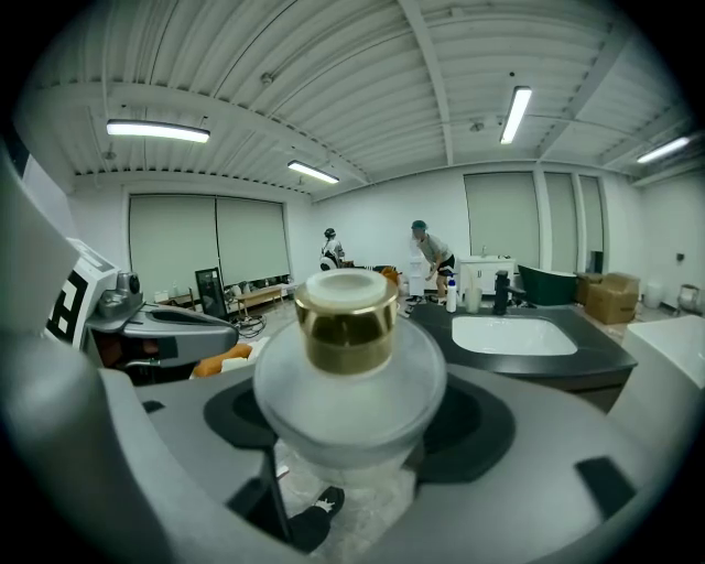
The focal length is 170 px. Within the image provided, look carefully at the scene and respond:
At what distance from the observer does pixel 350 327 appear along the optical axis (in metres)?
0.06

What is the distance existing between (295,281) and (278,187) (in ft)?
7.43

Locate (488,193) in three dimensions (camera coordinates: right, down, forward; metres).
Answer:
(2.412, -1.541, 2.302)

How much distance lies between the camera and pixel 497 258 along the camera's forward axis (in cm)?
225.9

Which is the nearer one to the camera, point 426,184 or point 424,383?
point 424,383

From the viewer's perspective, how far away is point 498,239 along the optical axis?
2.38 m

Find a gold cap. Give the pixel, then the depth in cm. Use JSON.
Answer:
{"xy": [350, 323], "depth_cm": 6.1}

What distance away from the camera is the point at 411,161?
2.65m

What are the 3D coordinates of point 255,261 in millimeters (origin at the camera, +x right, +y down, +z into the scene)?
(-2137, -375, 3260)

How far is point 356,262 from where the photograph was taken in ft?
12.98

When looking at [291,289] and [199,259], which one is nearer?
[199,259]

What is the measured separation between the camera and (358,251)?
12.695 feet

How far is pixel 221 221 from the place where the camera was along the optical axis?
2.60 metres

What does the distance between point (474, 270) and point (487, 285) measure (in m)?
0.34

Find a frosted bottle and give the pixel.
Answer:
(350, 375)

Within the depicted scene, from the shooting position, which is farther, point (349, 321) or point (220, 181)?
point (220, 181)

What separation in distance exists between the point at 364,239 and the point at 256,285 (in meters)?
2.62

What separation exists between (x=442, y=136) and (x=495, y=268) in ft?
7.15

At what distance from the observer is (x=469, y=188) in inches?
96.83
